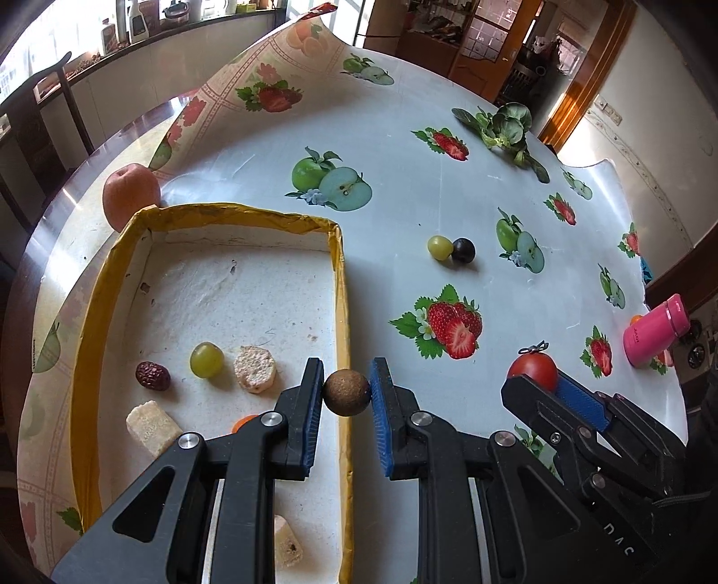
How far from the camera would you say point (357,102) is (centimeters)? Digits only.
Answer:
33.0
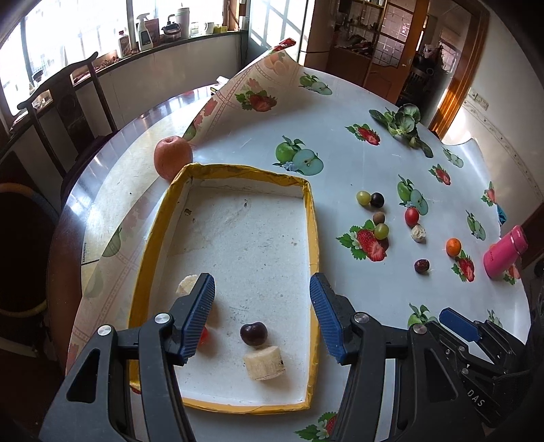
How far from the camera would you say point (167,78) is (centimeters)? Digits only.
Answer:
100.1
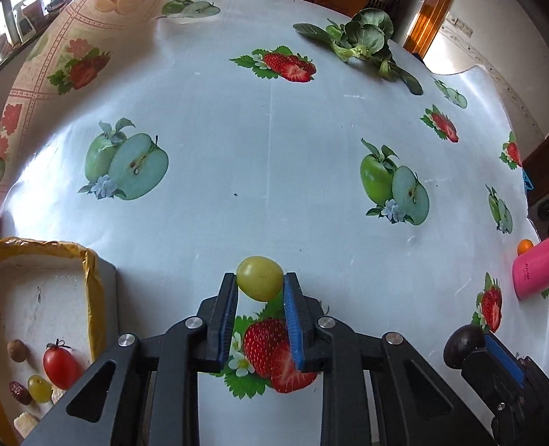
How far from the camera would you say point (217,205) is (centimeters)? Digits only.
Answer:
16.2
